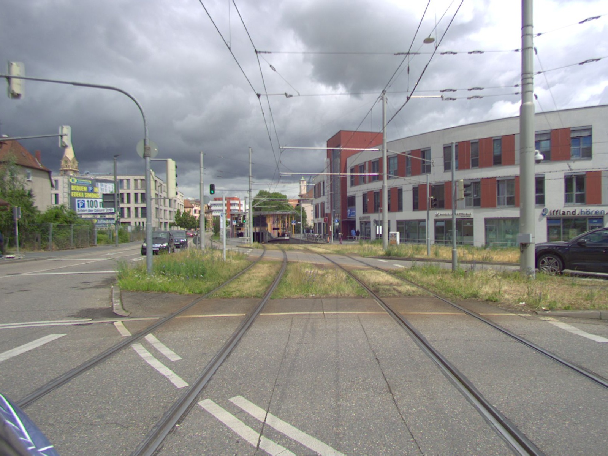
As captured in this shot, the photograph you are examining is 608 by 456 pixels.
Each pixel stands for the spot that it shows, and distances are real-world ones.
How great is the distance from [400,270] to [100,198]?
129ft

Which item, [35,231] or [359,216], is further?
[359,216]

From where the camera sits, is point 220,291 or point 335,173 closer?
point 220,291

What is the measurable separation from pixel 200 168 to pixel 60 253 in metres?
13.2

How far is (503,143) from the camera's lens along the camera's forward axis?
120ft

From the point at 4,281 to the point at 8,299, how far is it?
207 inches

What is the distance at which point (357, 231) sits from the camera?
2125 inches

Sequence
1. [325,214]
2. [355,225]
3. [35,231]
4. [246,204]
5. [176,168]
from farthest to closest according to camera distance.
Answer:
[325,214]
[355,225]
[246,204]
[35,231]
[176,168]

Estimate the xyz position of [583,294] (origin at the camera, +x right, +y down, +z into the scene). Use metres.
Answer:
(6.85, 1.57, 9.07)

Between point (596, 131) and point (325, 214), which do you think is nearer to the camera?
point (596, 131)

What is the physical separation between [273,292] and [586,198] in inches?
1363

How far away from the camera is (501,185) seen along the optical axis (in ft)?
122

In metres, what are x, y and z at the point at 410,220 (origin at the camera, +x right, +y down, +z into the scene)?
(12.51, -0.86, 44.01)

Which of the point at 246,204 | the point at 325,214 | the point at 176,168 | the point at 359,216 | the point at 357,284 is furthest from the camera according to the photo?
the point at 325,214

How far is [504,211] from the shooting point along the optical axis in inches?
1445

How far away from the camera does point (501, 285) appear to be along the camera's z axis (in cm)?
972

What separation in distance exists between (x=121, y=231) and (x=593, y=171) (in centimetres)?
4790

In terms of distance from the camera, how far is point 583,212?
33140mm

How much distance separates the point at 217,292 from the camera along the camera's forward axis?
10.6 metres

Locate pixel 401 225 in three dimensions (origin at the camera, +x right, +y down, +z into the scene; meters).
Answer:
(11.74, -0.30, 45.34)

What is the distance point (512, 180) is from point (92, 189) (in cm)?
4469

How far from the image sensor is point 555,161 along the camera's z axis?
34152 mm

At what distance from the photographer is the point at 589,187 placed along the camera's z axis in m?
32.9
